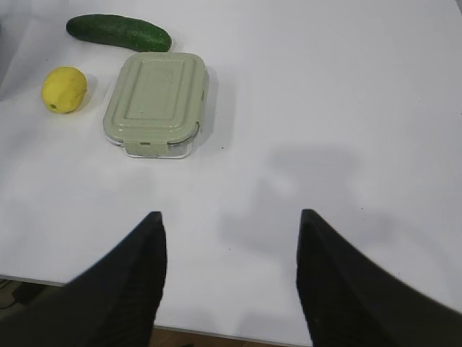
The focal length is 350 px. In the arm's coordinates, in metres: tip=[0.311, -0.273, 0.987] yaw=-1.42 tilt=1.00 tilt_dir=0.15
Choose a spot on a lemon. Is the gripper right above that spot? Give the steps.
Lemon: at (65, 86)
Spot straight below the gripper: (229, 332)
Error right in the picture: about -0.193 m
Error up in the picture: about 0.270 m
Picture right, in the arm's axes = (cos(yaw), sin(yaw)) = (cos(-1.42), sin(-1.42)) = (0.150, -0.989)
Picture up, in the arm's axes = (-sin(yaw), cos(yaw)) = (0.989, 0.150)
Move = error right * picture right + error up * picture up = -0.193 * (0.150, -0.989) + 0.270 * (0.989, 0.150) = (0.238, 0.231) m
Target = tip + move = (0.311, -0.273) + (0.238, 0.231) = (0.549, -0.042) m
Length of the move = sqrt(0.238^2 + 0.231^2) = 0.332 m
Lined up (within 0.02 m)? 0.332 >= 0.02, so no
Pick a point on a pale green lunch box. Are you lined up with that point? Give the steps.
Pale green lunch box: at (154, 112)
Spot straight below the gripper: (229, 332)
Error right in the picture: about -0.076 m
Error up in the picture: about 0.207 m
Picture right, in the arm's axes = (cos(yaw), sin(yaw)) = (cos(-1.42), sin(-1.42)) = (0.150, -0.989)
Picture up, in the arm's axes = (-sin(yaw), cos(yaw)) = (0.989, 0.150)
Move = error right * picture right + error up * picture up = -0.076 * (0.150, -0.989) + 0.207 * (0.989, 0.150) = (0.193, 0.106) m
Target = tip + move = (0.311, -0.273) + (0.193, 0.106) = (0.504, -0.167) m
Length of the move = sqrt(0.193^2 + 0.106^2) = 0.220 m
Lined up (within 0.02 m)? 0.220 >= 0.02, so no
